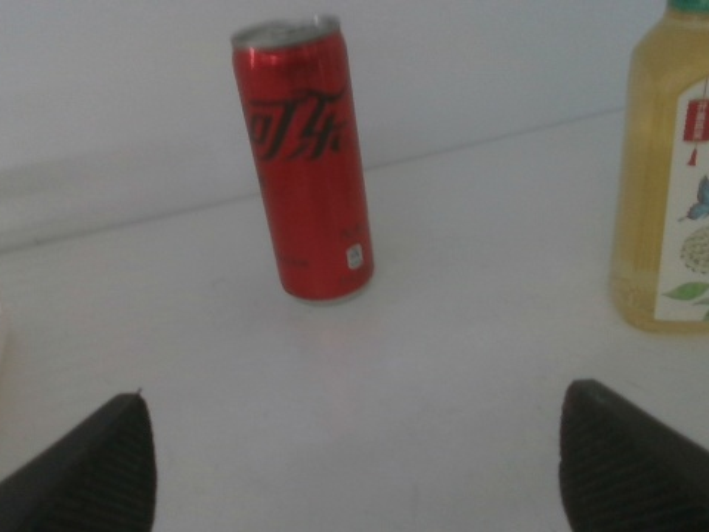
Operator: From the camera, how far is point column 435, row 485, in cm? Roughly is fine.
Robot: 27 centimetres
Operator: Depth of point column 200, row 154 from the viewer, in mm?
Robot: 501 millimetres
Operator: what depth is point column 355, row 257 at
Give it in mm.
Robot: 358 millimetres
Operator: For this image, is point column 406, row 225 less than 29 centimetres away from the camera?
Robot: no
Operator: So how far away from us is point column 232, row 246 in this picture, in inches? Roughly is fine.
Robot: 18 inches
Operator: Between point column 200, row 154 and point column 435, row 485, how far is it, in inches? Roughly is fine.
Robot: 13 inches
